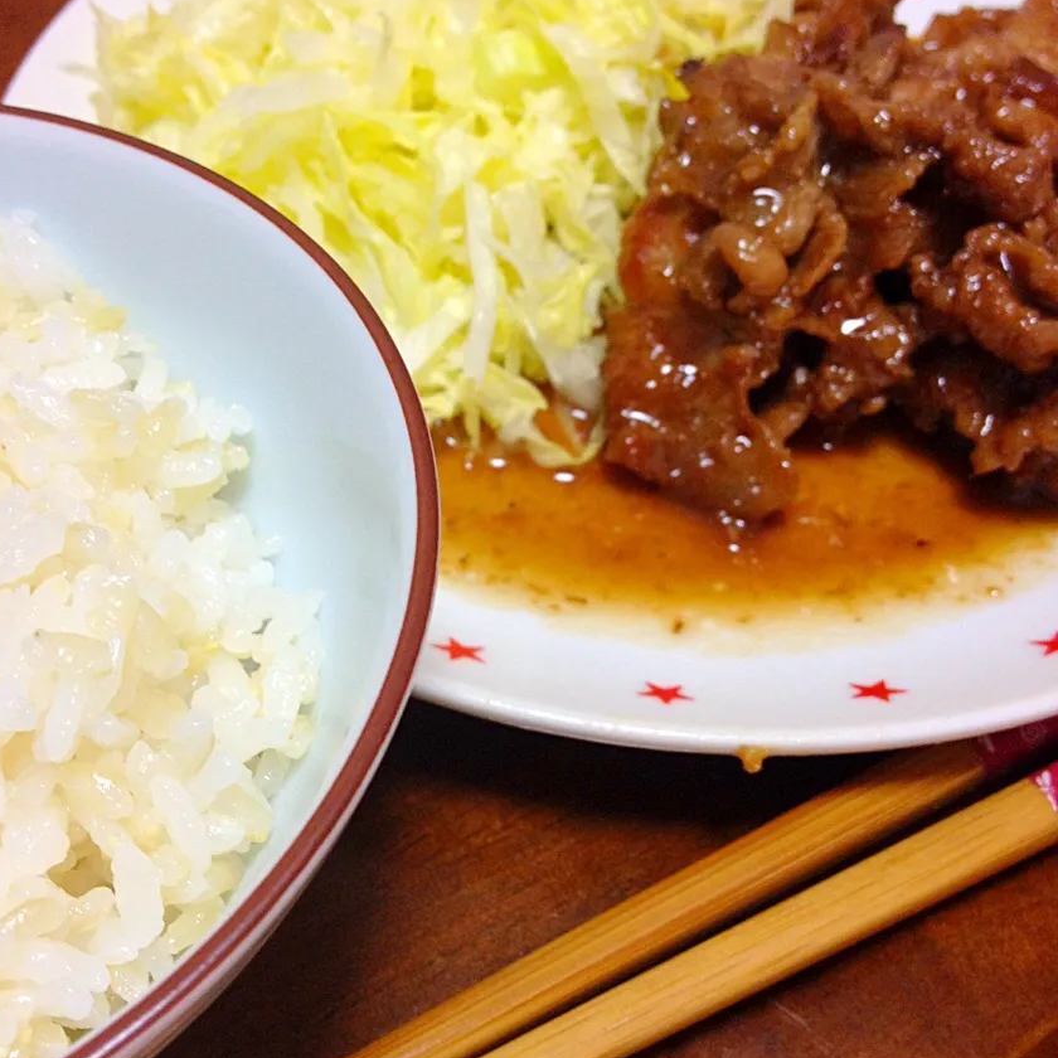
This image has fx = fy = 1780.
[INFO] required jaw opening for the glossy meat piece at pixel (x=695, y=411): 0.031 meters.
